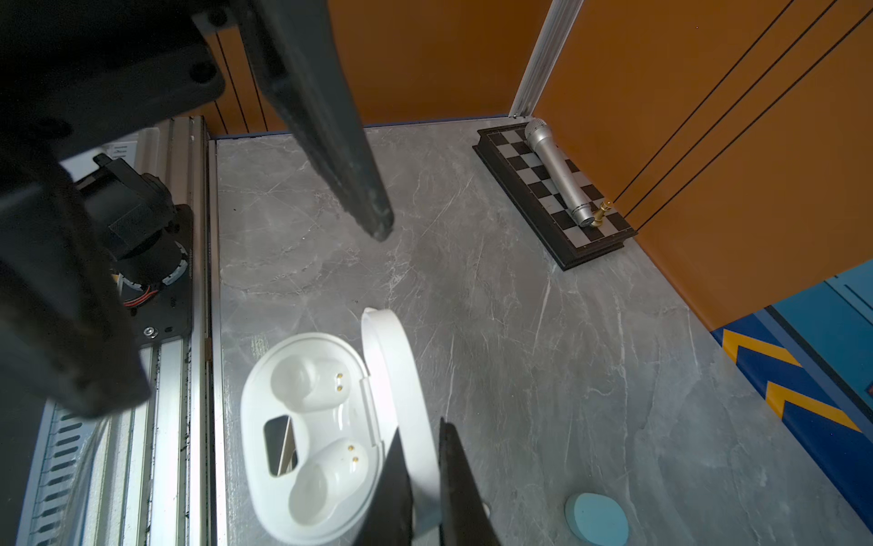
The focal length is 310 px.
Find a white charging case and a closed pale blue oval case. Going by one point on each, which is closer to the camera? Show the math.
White charging case: pixel (308, 440), depth ≈ 9.9 cm
Closed pale blue oval case: pixel (596, 517), depth ≈ 31.7 cm
Compare the depths: 9.9 < 31.7
Answer: white charging case
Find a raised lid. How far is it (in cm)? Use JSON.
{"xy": [392, 360], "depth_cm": 8.4}
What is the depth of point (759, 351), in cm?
47.4
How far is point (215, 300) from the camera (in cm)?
39.3
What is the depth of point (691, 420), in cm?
41.7
